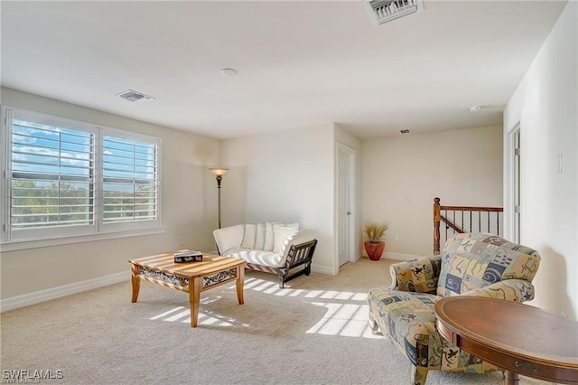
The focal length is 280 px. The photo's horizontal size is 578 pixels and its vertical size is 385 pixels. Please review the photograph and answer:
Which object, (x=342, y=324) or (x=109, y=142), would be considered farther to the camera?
(x=109, y=142)

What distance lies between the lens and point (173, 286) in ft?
9.04

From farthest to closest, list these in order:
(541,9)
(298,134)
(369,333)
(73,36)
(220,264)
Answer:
(298,134) > (220,264) > (369,333) > (73,36) > (541,9)

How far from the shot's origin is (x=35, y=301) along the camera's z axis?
3166 mm

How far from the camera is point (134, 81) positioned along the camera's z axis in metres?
2.83

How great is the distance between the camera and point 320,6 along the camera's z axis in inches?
67.1

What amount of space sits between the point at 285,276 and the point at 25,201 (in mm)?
3126

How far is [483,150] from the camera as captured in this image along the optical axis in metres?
4.71

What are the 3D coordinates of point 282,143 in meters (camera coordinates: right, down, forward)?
(-0.12, -0.86, 4.90)

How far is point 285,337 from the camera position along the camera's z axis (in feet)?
7.95

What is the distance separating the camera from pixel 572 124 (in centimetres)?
166

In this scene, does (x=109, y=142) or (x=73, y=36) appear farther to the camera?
(x=109, y=142)

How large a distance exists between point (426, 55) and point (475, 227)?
3.67m

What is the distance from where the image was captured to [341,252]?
4.93 m

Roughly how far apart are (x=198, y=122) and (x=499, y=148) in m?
4.92

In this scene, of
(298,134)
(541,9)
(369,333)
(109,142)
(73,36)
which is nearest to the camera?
(541,9)

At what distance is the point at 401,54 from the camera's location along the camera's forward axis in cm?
227

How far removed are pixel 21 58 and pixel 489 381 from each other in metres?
4.33

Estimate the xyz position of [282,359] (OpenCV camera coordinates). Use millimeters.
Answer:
(-51, 1252, 2102)

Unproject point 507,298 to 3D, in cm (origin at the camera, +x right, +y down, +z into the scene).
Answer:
(131, 64, 168)

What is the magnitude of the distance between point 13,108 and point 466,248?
4.72 m

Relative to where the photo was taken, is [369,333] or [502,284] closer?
[502,284]

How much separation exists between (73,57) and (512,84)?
4166 mm
